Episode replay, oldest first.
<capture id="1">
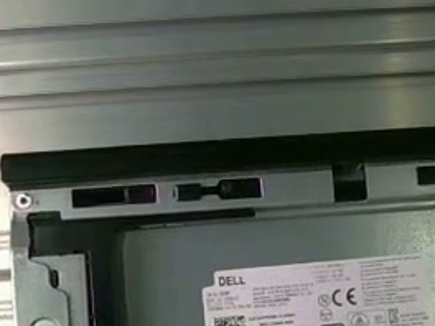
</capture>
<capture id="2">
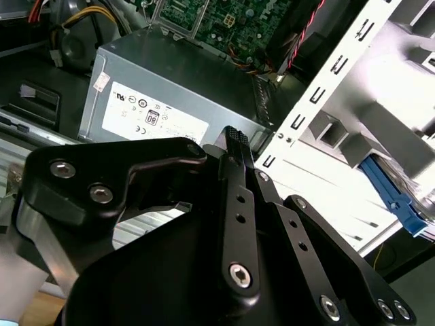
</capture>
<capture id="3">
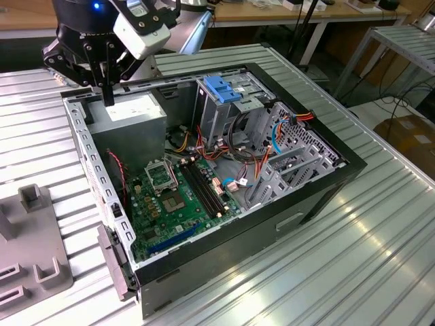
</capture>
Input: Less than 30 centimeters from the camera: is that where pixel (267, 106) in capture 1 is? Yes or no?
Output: No.
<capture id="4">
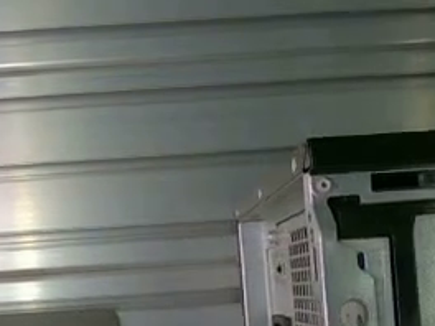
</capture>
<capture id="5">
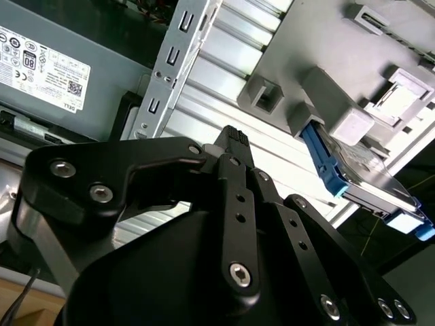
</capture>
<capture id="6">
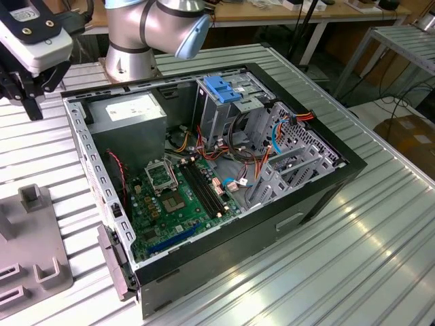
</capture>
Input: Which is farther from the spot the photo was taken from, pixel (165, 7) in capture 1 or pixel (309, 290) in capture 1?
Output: Pixel (165, 7) in capture 1.
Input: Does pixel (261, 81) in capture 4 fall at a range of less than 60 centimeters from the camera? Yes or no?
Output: Yes.
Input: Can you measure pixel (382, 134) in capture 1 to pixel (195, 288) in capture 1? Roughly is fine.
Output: 8 centimeters.
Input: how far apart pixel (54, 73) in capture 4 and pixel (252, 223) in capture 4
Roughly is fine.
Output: 14 centimeters.
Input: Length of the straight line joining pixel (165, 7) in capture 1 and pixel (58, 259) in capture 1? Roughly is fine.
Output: 24 centimeters.
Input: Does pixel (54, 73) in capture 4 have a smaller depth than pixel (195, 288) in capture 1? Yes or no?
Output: No.
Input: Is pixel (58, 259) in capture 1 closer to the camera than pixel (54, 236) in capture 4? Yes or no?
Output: Yes.
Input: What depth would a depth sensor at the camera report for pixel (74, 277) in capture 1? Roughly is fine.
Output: 20 centimeters.
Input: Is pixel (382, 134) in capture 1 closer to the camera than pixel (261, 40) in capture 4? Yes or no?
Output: Yes.
